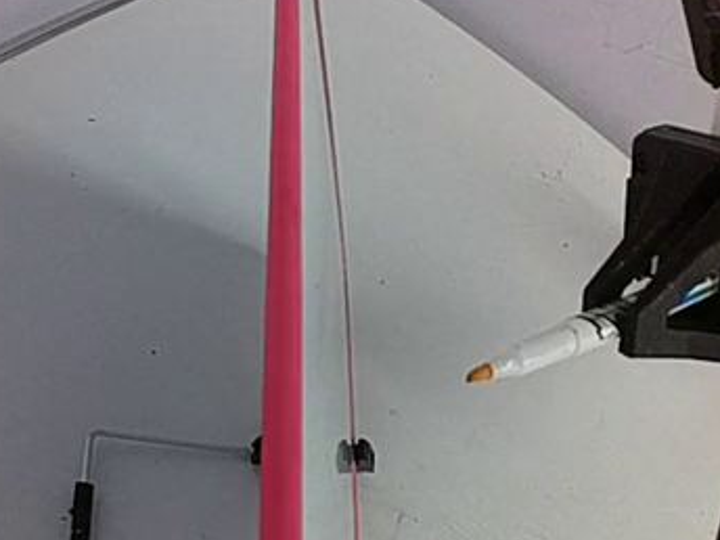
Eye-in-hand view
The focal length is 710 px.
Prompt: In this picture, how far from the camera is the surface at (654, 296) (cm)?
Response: 18.6 centimeters

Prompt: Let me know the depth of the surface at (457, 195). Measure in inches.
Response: 24.8 inches

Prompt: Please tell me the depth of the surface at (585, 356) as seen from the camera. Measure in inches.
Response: 22.6 inches

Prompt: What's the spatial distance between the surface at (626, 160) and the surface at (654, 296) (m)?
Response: 0.678 meters

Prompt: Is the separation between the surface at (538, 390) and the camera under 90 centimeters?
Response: Yes

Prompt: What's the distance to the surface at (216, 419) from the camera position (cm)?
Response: 41.5 centimeters

